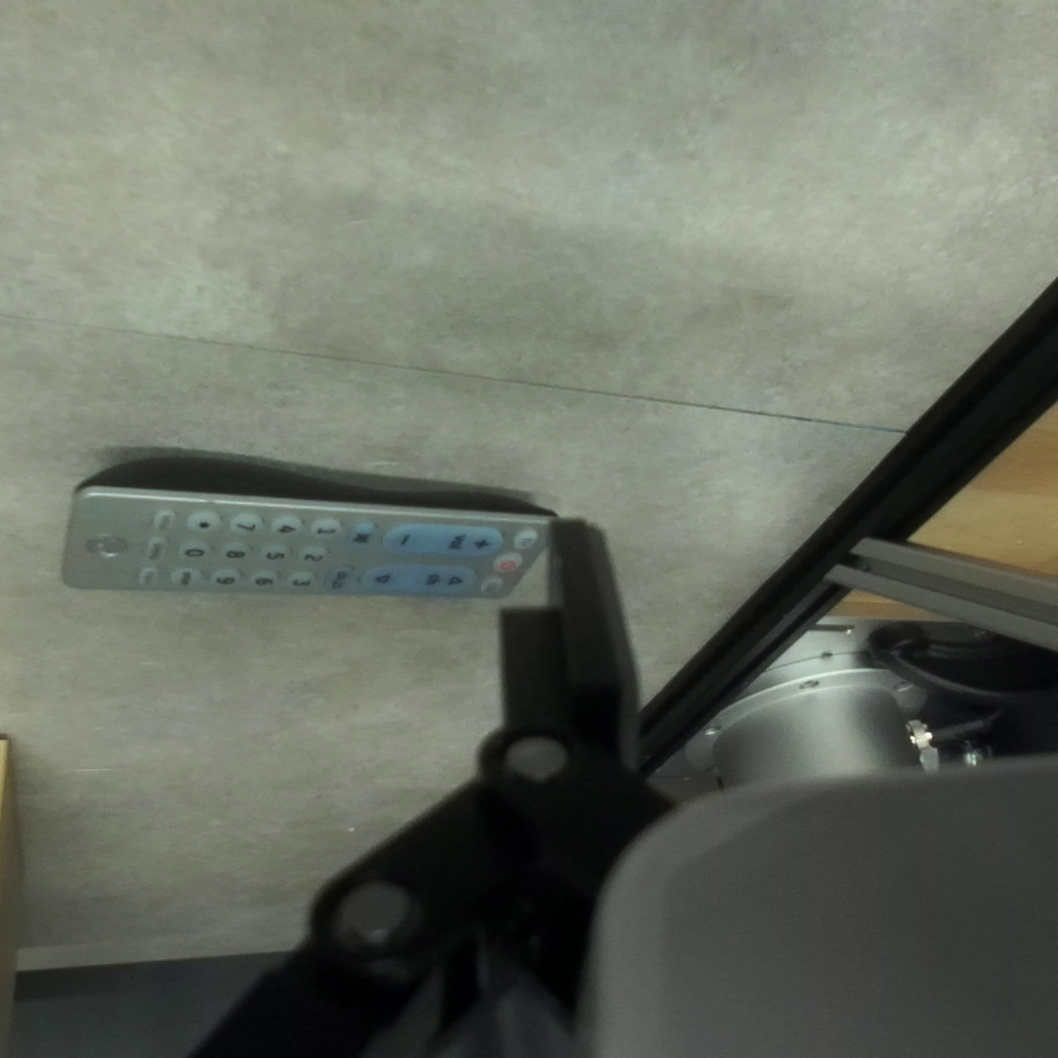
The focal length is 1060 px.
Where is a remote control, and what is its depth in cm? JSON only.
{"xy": [189, 523], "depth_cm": 30.3}
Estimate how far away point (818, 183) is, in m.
0.272
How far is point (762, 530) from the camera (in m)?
0.408
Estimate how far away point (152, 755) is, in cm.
48.5
